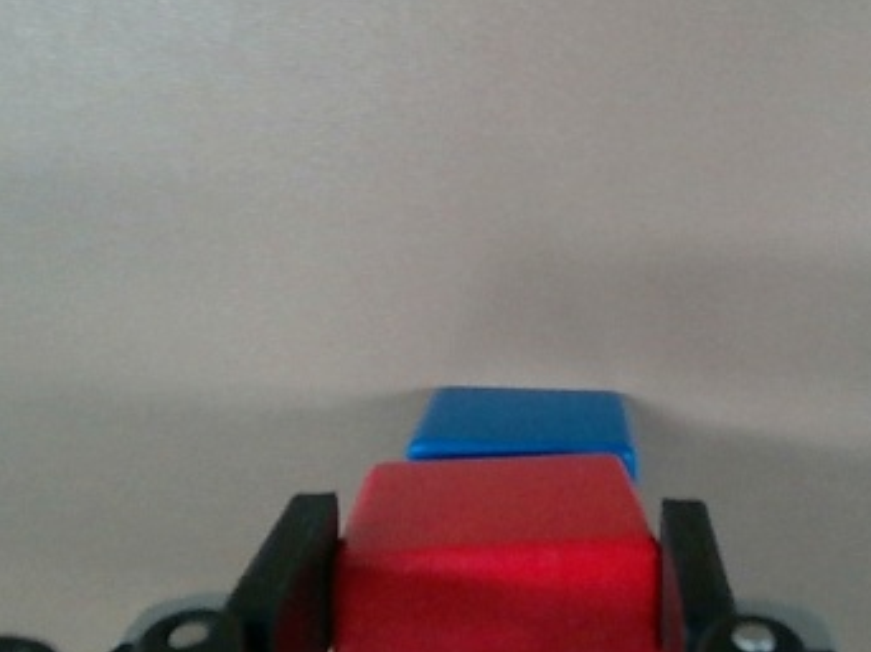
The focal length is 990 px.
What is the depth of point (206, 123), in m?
0.246
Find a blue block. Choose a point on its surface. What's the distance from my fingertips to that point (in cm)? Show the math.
Where the fingertips would meet: pixel (505, 554), depth: about 16.4 cm
Blue block: pixel (521, 427), depth: about 22.1 cm
Ahead = object depth - fingertip depth = 22.1 - 16.4 = 5.7 cm
Right of the fingertips: about 0.0 cm
Down from the fingertips: about -0.8 cm
Straight-line distance = sqrt(ahead^2 + right^2 + down^2) = sqrt(5.7^2 + 0.0^2 + (-0.8)^2) = 5.8 cm
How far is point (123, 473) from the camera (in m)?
0.250
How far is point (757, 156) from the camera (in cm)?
24.9
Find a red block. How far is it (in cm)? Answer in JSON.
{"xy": [504, 640], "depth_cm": 14.7}
